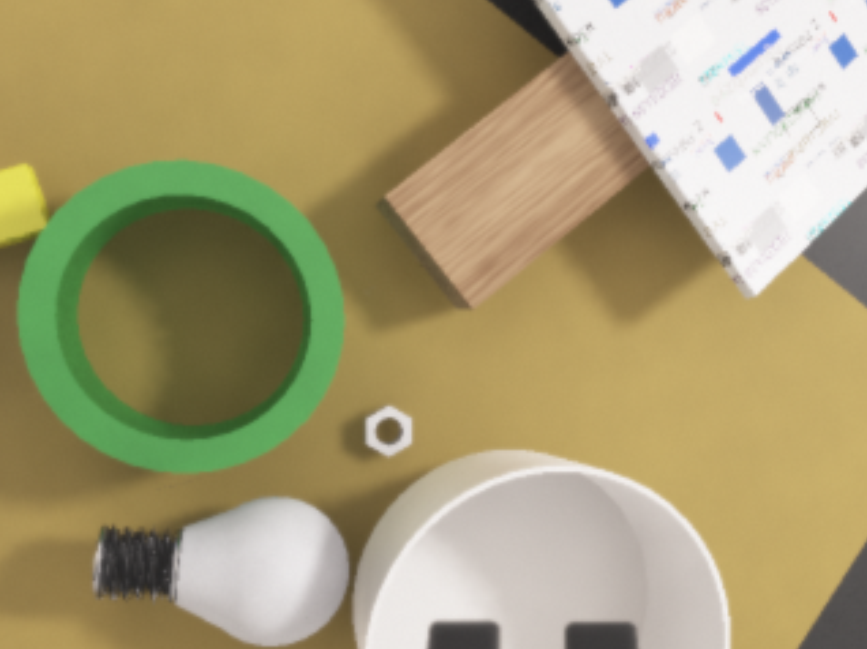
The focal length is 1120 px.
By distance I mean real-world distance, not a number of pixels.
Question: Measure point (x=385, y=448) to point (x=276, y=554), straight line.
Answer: 63 mm

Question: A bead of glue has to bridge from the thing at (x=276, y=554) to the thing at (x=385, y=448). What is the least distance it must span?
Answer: 30 mm

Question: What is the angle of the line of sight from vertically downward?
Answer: 9°

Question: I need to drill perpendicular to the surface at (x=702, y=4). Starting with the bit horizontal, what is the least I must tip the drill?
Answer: 77°

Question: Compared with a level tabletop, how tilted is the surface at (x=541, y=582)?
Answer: 0°

